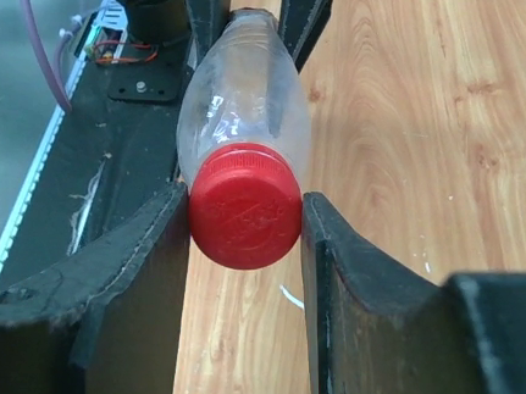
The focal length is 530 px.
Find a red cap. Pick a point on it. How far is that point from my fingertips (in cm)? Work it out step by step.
Where the fingertips would meet: pixel (245, 199), depth ≈ 14.9 cm
Red cap: pixel (244, 194), depth ≈ 13.5 cm
Ahead = object depth - fingertip depth = 13.5 - 14.9 = -1.4 cm
Right of the fingertips ≈ 0.0 cm
Down from the fingertips ≈ -0.3 cm
Distance = sqrt(ahead^2 + right^2 + down^2) = sqrt((-1.4)^2 + 0.0^2 + (-0.3)^2) = 1.4 cm
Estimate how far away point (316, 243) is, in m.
0.103
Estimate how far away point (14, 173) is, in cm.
46.9
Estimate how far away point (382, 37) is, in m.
0.574
